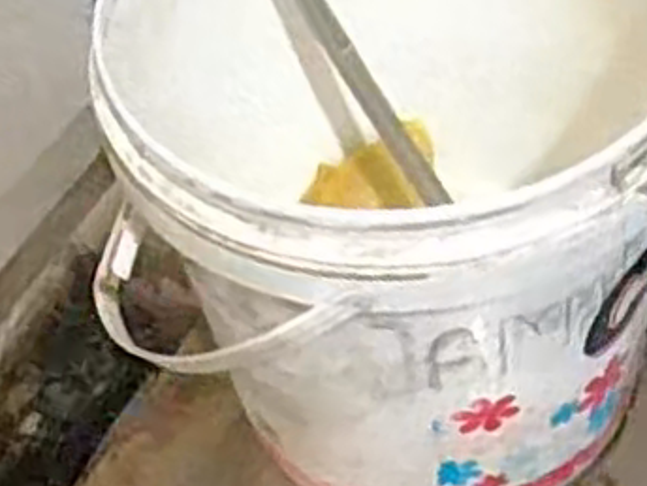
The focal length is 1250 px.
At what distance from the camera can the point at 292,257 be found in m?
0.53

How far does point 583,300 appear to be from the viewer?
0.60 metres

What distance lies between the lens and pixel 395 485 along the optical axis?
0.69 m

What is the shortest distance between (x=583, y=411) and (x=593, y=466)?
8.9 cm

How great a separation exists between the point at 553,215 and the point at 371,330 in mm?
110

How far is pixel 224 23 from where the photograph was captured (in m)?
0.74

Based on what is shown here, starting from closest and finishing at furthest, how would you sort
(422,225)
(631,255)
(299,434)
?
(422,225) < (631,255) < (299,434)

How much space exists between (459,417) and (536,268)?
0.13m

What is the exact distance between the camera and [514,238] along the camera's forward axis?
529 millimetres

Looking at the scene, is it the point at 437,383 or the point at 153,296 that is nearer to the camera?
the point at 437,383

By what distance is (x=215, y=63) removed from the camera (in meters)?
0.74

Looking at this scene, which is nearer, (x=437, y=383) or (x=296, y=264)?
(x=296, y=264)

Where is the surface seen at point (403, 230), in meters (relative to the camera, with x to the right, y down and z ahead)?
(0.034, -0.005, 0.531)

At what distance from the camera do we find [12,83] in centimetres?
121.3

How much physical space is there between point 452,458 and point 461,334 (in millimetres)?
118

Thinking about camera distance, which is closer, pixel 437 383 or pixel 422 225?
pixel 422 225

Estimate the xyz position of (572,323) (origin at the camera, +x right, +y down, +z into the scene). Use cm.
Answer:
(12.3, 4.0, 61.1)

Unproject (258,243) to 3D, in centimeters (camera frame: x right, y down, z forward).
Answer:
(-2.7, 0.1, 53.6)

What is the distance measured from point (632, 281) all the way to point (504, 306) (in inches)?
3.63

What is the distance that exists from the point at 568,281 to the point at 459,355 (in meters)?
0.06

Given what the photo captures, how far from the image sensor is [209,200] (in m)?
0.54

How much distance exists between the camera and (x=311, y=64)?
2.556 ft

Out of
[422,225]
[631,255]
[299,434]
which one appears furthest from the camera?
[299,434]
